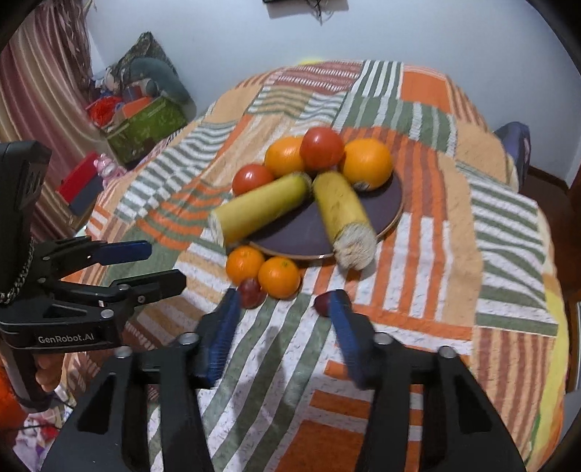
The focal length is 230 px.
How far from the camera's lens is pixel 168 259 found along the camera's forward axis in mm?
249

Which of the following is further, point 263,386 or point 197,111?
point 197,111

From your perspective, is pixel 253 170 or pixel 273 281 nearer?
pixel 273 281

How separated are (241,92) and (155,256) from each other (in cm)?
42.4

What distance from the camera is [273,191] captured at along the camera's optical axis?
0.717 ft

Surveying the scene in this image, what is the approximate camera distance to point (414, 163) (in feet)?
0.884

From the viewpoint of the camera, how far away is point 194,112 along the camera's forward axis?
4.589 feet

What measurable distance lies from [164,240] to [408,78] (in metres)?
0.603

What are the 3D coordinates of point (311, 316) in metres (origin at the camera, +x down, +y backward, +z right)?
(0.062, -0.168, 0.016)

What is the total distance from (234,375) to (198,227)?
0.184 metres

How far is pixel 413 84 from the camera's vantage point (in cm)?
37.3

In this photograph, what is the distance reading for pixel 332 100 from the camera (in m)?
0.381

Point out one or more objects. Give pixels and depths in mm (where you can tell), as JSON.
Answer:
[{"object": "blue chair", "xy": [514, 143]}, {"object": "green box", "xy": [150, 125], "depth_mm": 1141}, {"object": "dark plate", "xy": [290, 232], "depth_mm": 226}]

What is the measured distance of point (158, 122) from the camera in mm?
1194

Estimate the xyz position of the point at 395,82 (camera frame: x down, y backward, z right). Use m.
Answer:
(-0.349, -0.387, 0.239)

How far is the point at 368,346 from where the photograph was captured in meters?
0.073

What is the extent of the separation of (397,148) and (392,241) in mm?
192

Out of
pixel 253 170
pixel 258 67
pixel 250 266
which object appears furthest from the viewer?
pixel 258 67
